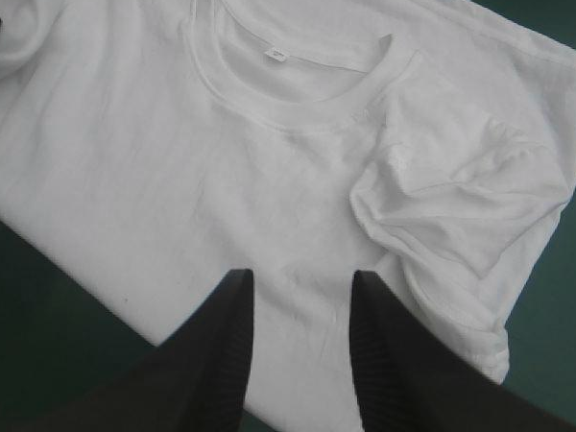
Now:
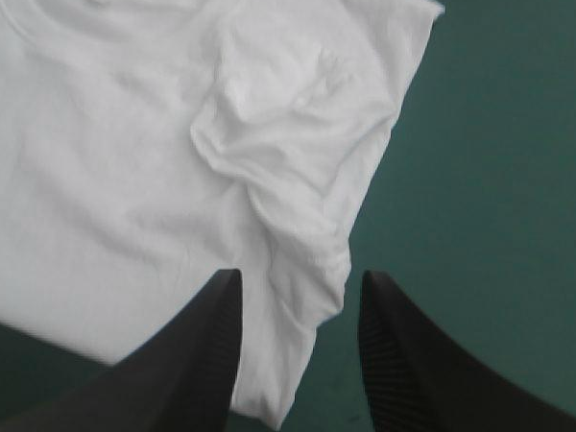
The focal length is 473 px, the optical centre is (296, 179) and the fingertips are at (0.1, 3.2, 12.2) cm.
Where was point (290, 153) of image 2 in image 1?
[452, 232]
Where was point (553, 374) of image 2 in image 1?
out of view
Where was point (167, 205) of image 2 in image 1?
[322, 266]
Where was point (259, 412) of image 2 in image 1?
out of view
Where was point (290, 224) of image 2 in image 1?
[446, 309]
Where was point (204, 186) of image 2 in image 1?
[358, 251]
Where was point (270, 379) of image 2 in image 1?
out of view
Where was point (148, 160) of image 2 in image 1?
[307, 218]
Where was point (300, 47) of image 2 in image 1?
[467, 115]
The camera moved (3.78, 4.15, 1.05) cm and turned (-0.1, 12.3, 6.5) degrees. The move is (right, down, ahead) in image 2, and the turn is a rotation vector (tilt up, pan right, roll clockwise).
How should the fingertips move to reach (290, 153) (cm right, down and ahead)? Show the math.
In image 1: (452, 232)
Lens distortion: small
Without the rotation = (452, 232) rotated by (0.1, -12.3, -6.5) degrees = (350, 217)
Shift in y = 217 − 153 = 64 px
Pixels from centre = 217 − 179 = 38 px
Depth = (focal length × move down − pixels from centre × move ahead) ÷ shift = (473 × 4.15 − 38 × 1.05) ÷ 64 = (1962.95 − 39.9) ÷ 64 = 1923.05 ÷ 64 = 30.0 cm
Right of the camera = (x − centre x) × depth ÷ focal length = (290 − 296) × 30.0 ÷ 473 = -0.4 cm
Down from the camera = (y − centre y) × depth ÷ focal length = (153 − 179) × 30.0 ÷ 473 = -1.6 cm
Offset = (right, down, depth) − fingertips = (-0.4, -1.6, 30.0) − (0.1, 3.2, 12.2) = (-0.5, -4.8, 17.8) cm
Between the fingers? no
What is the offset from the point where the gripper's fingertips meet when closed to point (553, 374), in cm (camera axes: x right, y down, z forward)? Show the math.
In image 1: out of view, so can't triangulate
Estimated depth ≈ 29.7 cm
Right of the camera ≈ 15.9 cm
Down from the camera ≈ 12.2 cm
Offset = (right, down, depth) − fingertips = (15.9, 12.2, 29.7) − (0.1, 3.2, 12.2) = (15.8, 9.0, 17.5) cm
Between the fingers? no
